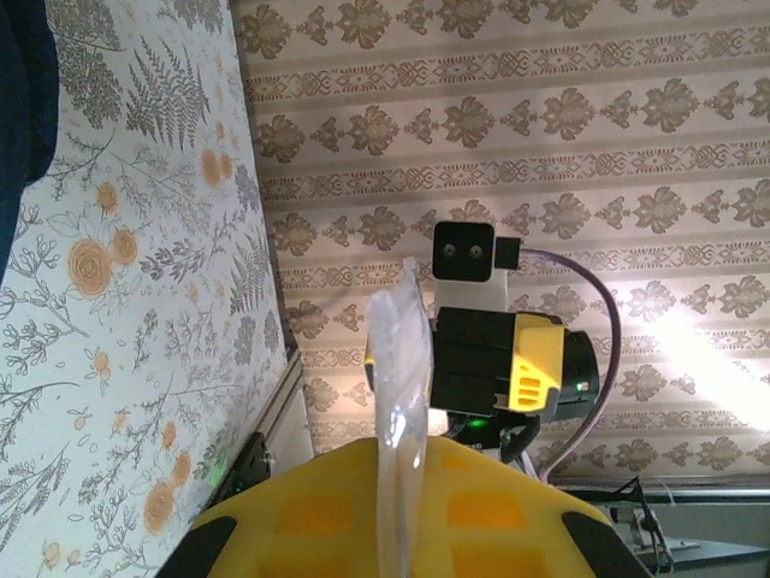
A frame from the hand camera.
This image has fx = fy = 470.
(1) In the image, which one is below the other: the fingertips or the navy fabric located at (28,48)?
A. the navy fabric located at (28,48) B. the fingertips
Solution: B. the fingertips
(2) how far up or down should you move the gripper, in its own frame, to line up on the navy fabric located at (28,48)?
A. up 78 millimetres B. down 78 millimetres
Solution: A. up 78 millimetres
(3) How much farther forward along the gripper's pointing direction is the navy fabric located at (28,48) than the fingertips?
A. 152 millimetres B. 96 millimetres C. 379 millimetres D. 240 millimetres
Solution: A. 152 millimetres
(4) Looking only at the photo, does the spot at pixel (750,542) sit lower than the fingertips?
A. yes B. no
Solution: A. yes
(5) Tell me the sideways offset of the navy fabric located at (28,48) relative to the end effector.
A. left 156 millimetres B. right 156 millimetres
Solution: A. left 156 millimetres
